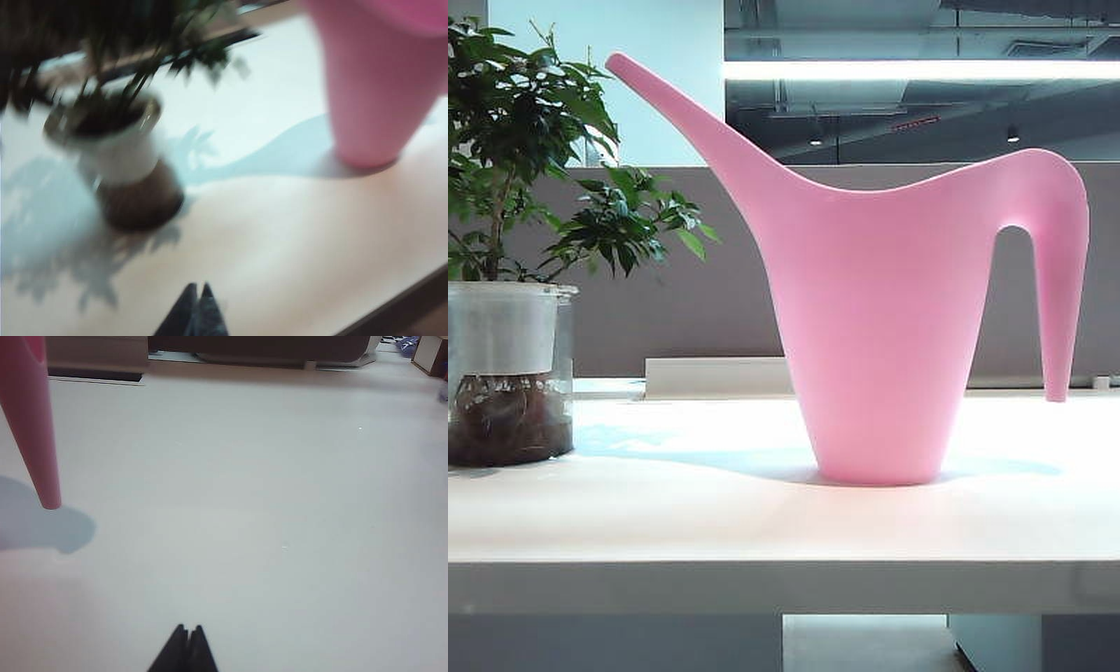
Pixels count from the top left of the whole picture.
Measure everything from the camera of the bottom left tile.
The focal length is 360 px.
From where this photo was taken, how far away is the cardboard box at (437, 348), in cm? 72.9 cm
Please report the distance between the lens and the surface at (67, 455). In cm, please. 41.2 cm
From where this photo was taken, how far away is the surface at (120, 605), in cm? 25.3 cm
The surface at (194, 471) is less than 20 cm from camera, true? nope
Guess how far the surface at (352, 413) is from the lens. In cm, please. 57.1 cm
Which is the more distant of the surface at (414, 395) and the surface at (388, 368)? the surface at (388, 368)
The surface at (341, 629) is how far from the camera, in cm? 24.8 cm
